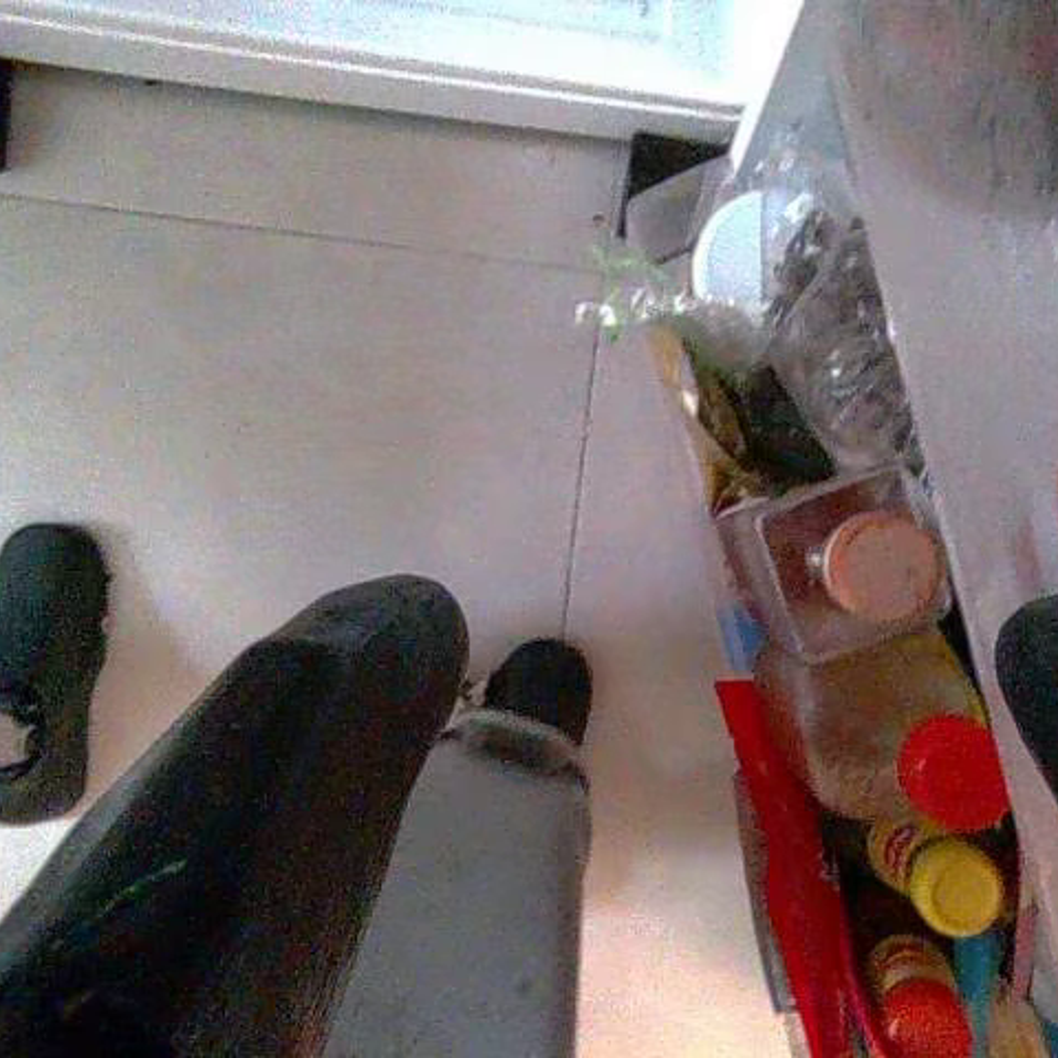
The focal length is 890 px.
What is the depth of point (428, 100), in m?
0.581
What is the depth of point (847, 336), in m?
0.346
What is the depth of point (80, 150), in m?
0.602
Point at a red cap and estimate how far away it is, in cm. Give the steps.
Pixel: (924, 1023)
Endpoints: (882, 1018), (966, 1018)
Size in pixels = 966 − 882 = 84 px
Physical size ≈ 3.1 cm
Depth = focal length × physical size ÷ size in pixels = 890 × 3.1 ÷ 84 = 32.8 cm
